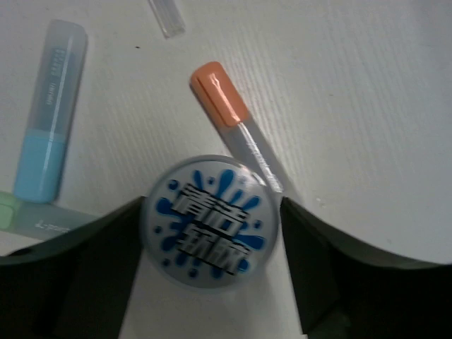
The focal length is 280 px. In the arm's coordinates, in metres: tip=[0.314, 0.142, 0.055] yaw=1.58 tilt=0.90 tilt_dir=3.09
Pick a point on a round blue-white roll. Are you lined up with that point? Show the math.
Round blue-white roll: pixel (210, 222)
Where the gripper would land if lowered straight down: (214, 204)
Gap right in the image ≈ -0.002 m
Gap up in the image ≈ -0.005 m
Image right, in the arm's axes = (cos(yaw), sin(yaw)) = (cos(1.58), sin(1.58)) = (-0.009, 1.000)
Image up, in the arm's axes = (-sin(yaw), cos(yaw)) = (-1.000, -0.009)
Move = gap right * image right + gap up * image up = -0.002 * (-0.009, 1.000) + (-0.005) * (-1.000, -0.009) = (0.005, -0.002) m
Goal = tip + move = (0.314, 0.142) + (0.005, -0.002) = (0.319, 0.140) m
Length of the move = sqrt(0.005^2 + (-0.002)^2) = 0.005 m
Lined up (within 0.02 m)? 0.005 < 0.02, so yes
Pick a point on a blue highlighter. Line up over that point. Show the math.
Blue highlighter: pixel (46, 141)
Where the gripper would land if lowered straight down: (214, 204)
Gap right in the image ≈ -0.106 m
Gap up in the image ≈ 0.036 m
Image right, in the arm's axes = (cos(yaw), sin(yaw)) = (cos(1.58), sin(1.58)) = (-0.009, 1.000)
Image up, in the arm's axes = (-sin(yaw), cos(yaw)) = (-1.000, -0.009)
Move = gap right * image right + gap up * image up = -0.106 * (-0.009, 1.000) + 0.036 * (-1.000, -0.009) = (-0.035, -0.106) m
Goal = tip + move = (0.314, 0.142) + (-0.035, -0.106) = (0.279, 0.036) m
Length of the move = sqrt((-0.035)^2 + (-0.106)^2) = 0.112 m
Already lined up (within 0.02 m)? 0.112 >= 0.02, so no
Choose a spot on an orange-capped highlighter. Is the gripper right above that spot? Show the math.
Orange-capped highlighter: pixel (220, 95)
Where the gripper would land if lowered straight down: (214, 204)
Gap right in the image ≈ 0.005 m
Gap up in the image ≈ 0.068 m
Image right, in the arm's axes = (cos(yaw), sin(yaw)) = (cos(1.58), sin(1.58)) = (-0.009, 1.000)
Image up, in the arm's axes = (-sin(yaw), cos(yaw)) = (-1.000, -0.009)
Move = gap right * image right + gap up * image up = 0.005 * (-0.009, 1.000) + 0.068 * (-1.000, -0.009) = (-0.068, 0.004) m
Goal = tip + move = (0.314, 0.142) + (-0.068, 0.004) = (0.246, 0.146) m
Length of the move = sqrt((-0.068)^2 + 0.004^2) = 0.068 m
Lined up (within 0.02 m)? 0.068 >= 0.02, so no
